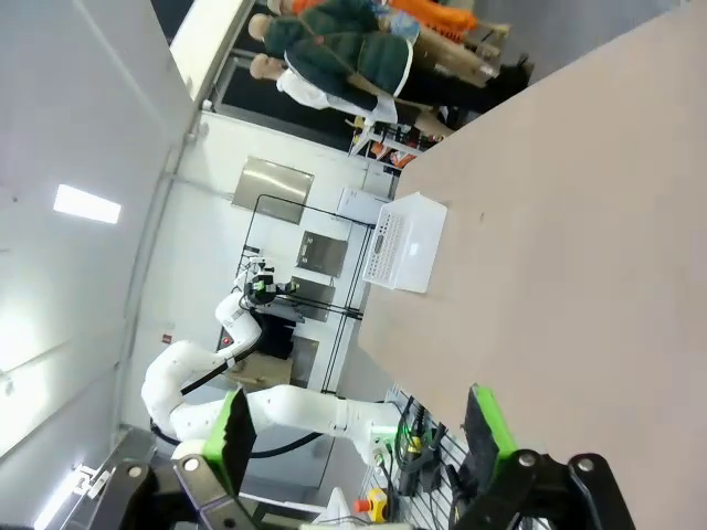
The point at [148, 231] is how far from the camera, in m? The camera is 3.723 m from the point at [148, 231].
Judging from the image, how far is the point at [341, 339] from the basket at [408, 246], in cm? ~361.1 cm
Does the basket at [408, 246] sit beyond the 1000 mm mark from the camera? No
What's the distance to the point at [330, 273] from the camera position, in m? Approximately 4.291 m.
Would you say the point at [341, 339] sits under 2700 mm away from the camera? No
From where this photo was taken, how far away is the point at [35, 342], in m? Its depth is about 1.940 m.
